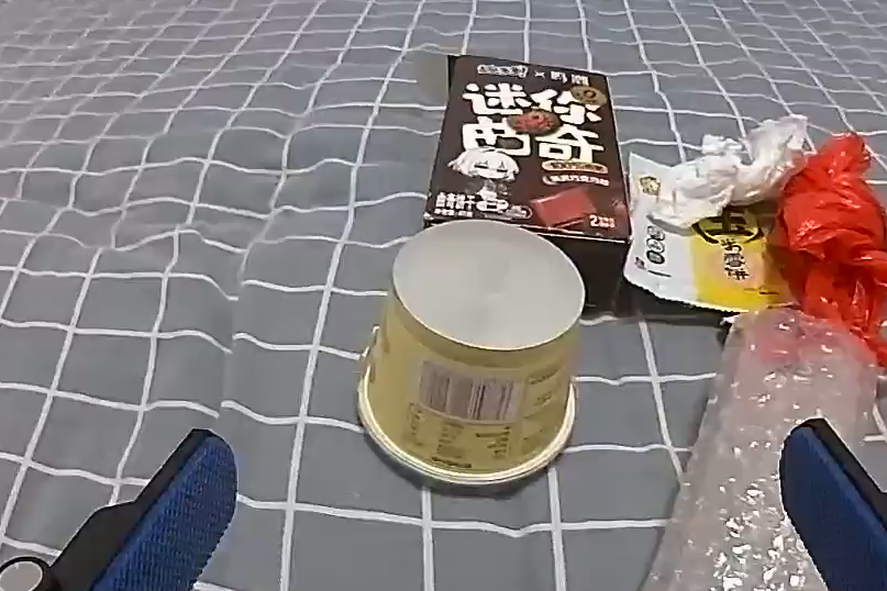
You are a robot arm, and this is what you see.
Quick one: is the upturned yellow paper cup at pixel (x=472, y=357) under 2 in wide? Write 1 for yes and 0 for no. 0
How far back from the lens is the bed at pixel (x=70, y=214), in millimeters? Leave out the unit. 347
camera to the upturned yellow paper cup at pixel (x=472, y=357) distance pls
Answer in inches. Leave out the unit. 8
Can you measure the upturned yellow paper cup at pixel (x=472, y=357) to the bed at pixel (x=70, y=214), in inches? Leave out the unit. 12
